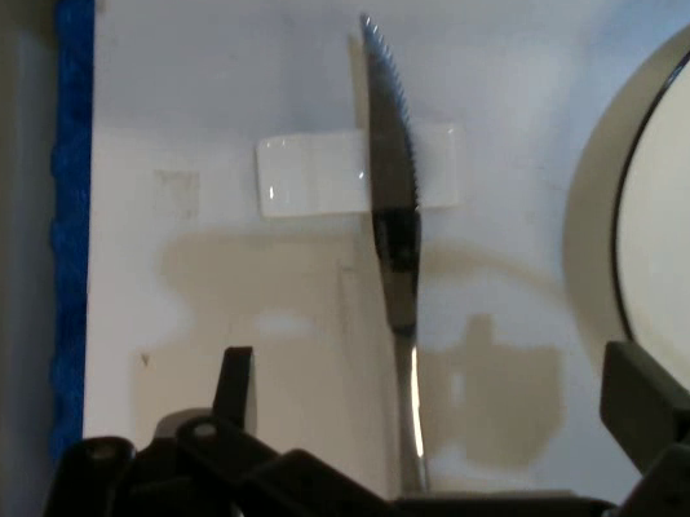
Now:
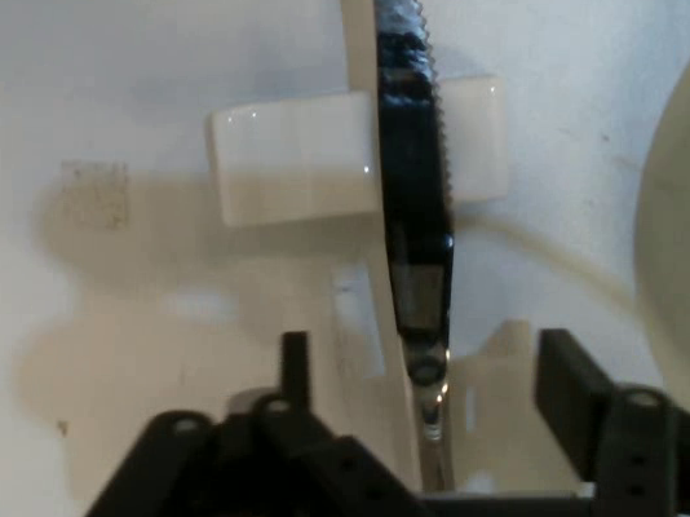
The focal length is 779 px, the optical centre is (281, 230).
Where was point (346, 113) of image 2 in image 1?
[350, 142]
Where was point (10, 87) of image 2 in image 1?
[124, 118]
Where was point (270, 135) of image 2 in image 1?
[297, 156]
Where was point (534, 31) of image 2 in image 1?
[487, 89]
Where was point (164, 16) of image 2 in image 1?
[229, 72]
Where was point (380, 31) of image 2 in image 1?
[371, 90]
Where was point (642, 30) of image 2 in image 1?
[567, 90]
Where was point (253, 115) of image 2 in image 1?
[283, 143]
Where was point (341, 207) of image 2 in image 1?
[344, 208]
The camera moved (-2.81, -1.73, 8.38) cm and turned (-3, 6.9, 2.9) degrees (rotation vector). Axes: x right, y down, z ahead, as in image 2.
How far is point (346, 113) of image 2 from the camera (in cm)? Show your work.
Match in image 1: (350, 142)
Lens distortion: small
Without the rotation = (350, 142) rotated by (3, -6.9, -2.9) degrees = (251, 100)
Disparity in x = 251 − 346 = -95 px
Pixels from centre = 251 − 281 = -30 px
Depth = (focal length × move right − pixels from centre × move ahead) ÷ disparity = (779 × (-2.81) − (-30) × 8.38) ÷ (-95) = (-2188.99 − (-251.4)) ÷ (-95) = -1937.59 ÷ (-95) = 20.4 cm
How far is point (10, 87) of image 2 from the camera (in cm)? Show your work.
Match in image 1: (124, 118)
Lens distortion: small
Without the rotation = (124, 118) rotated by (3, -6.9, -2.9) degrees = (15, 82)
Disparity in x = 15 − 10 = 5 px, too small to triangulate
Estimated depth ≈ 21.5 cm
